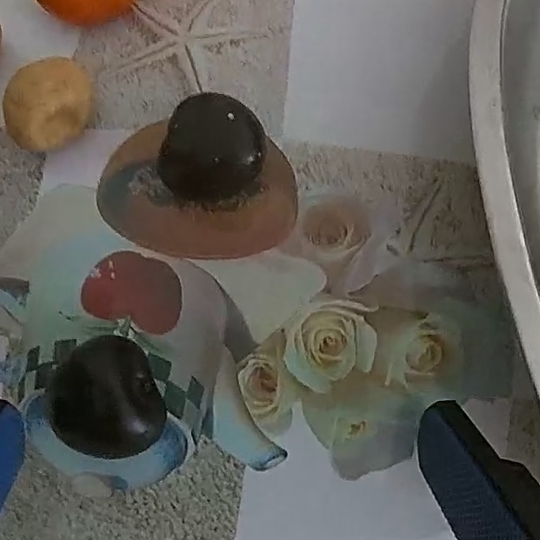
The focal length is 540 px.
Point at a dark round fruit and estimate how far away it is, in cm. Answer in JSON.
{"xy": [105, 406], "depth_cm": 11.0}
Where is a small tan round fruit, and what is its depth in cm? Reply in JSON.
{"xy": [47, 103], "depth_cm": 12.9}
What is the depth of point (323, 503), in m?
0.120
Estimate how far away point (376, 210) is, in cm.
13.4
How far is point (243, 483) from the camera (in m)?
0.123
